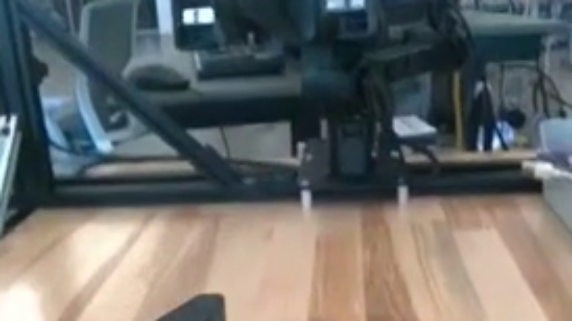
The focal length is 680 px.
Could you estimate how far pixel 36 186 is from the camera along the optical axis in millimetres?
784

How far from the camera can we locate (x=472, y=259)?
1.902 feet

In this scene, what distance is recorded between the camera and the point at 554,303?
1.619 feet

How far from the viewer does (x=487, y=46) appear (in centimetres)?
112.0

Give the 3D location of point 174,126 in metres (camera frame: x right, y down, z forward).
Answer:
(-0.119, -0.036, 0.760)

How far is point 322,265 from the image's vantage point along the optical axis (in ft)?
1.941

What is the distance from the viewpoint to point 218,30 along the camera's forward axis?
0.585 metres

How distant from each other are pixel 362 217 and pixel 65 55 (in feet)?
1.161

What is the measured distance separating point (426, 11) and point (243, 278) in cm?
45.6

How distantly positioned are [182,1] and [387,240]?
0.286 m

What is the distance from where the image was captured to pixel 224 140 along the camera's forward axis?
3.625 ft

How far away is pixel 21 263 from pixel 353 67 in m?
0.376

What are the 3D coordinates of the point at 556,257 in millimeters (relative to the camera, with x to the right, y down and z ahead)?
(237, 85, 572)

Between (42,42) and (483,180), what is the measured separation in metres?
0.500

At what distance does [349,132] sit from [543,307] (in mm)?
323

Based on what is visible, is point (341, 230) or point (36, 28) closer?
point (341, 230)

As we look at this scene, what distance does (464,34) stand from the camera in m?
0.899

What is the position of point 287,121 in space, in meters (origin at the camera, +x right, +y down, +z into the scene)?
(0.005, -0.061, 1.107)

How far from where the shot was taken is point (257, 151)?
109.9 cm

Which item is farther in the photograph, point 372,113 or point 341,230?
point 372,113
